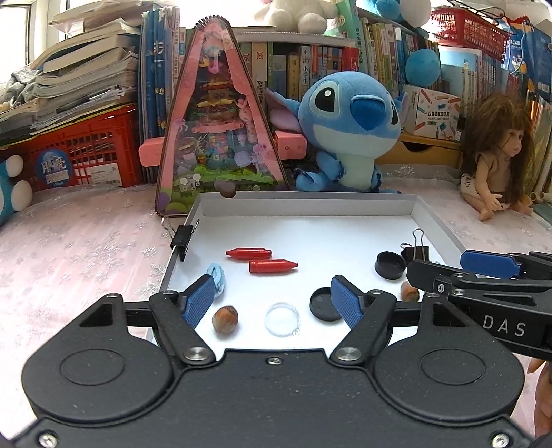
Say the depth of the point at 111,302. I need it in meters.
Estimated at 0.081 meters.

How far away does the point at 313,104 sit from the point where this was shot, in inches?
Roughly 12.0 inches.

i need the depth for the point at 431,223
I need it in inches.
Looks like 11.5 inches.

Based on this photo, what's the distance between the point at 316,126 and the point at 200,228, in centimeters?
~19.1 centimeters

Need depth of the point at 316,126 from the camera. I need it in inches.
I'd say 12.3 inches.

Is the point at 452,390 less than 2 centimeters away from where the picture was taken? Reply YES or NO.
NO

